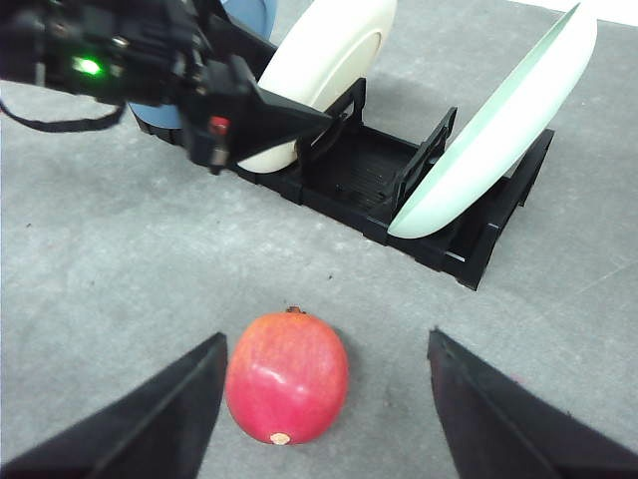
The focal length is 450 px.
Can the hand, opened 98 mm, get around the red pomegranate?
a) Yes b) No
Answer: a
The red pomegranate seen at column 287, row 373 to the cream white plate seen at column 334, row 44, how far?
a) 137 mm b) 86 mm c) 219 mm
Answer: c
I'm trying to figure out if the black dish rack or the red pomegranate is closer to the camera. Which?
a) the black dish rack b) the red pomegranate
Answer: b
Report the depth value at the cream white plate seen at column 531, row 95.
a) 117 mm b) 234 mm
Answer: b
